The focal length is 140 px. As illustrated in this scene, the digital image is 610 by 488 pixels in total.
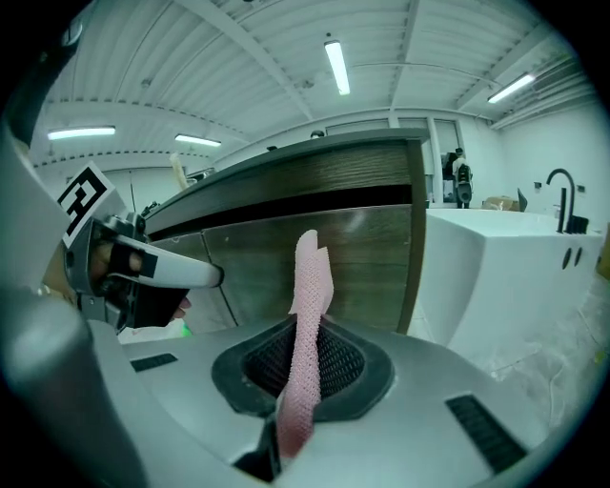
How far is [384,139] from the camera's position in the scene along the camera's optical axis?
13.3 cm

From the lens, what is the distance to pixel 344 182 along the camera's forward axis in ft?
0.532

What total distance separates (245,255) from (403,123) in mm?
4360

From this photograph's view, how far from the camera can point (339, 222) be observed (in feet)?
0.596

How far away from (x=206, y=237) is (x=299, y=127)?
416.4 cm

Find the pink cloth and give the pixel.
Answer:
[308,304]

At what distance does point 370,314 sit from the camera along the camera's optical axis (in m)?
0.209

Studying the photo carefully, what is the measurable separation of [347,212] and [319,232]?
4.5 centimetres

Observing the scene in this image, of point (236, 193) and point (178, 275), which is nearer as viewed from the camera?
point (178, 275)

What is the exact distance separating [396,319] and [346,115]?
4216 millimetres

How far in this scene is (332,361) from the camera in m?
0.072

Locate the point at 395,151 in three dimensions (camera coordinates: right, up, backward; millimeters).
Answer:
(103, 108, -134)

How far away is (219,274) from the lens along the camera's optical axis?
0.134 m

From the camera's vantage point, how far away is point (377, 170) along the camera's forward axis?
14.7 cm

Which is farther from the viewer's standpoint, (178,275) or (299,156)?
(299,156)

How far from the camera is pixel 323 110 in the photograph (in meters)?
2.658

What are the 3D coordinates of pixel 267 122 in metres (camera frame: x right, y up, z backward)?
(-0.967, 3.088, -2.967)

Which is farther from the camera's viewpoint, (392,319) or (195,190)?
(195,190)
